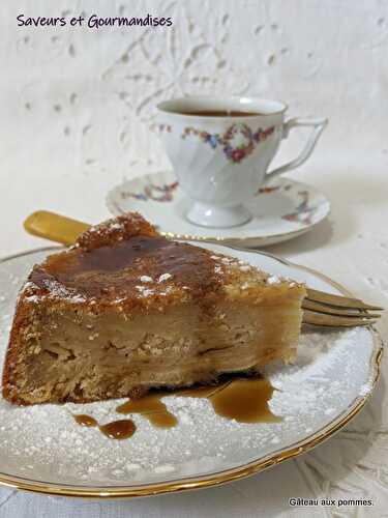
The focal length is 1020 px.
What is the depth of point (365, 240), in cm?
58.1
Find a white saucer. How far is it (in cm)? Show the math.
Location: (260, 231)
Edges: (107, 202), (324, 217)
Span in the image = sqrt((324 - 107)**2 + (217 - 202)**2) = 218 px
Real span ~ 12.7 cm
Depth = focal length * real span / span in the image = 1020 * 12.7 / 218 = 59.4 cm
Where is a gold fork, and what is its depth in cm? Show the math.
Location: (312, 300)
Edges: (27, 220), (375, 319)
Span in the image = sqrt((375 - 27)**2 + (319 - 220)**2) = 362 px
Real span ~ 15.9 cm
Depth = focal length * real span / span in the image = 1020 * 15.9 / 362 = 44.8 cm
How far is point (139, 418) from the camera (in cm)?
40.5
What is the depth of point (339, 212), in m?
0.627
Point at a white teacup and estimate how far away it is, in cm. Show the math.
Location: (228, 150)
Edges: (176, 173), (325, 119)
Span in the image = sqrt((325 - 176)**2 + (173 - 119)**2) = 158 px
Real span ~ 8.8 cm
Depth = focal length * real span / span in the image = 1020 * 8.8 / 158 = 56.8 cm
